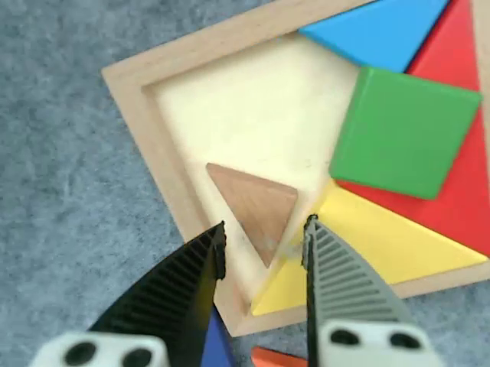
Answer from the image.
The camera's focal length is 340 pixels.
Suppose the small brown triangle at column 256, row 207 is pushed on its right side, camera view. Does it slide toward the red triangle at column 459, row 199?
No
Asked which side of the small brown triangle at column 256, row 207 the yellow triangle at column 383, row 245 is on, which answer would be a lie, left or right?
Left
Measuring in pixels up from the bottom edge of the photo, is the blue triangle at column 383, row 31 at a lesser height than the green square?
No
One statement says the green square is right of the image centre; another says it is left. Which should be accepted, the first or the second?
The first
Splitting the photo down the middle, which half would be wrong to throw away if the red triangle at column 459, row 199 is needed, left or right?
Right
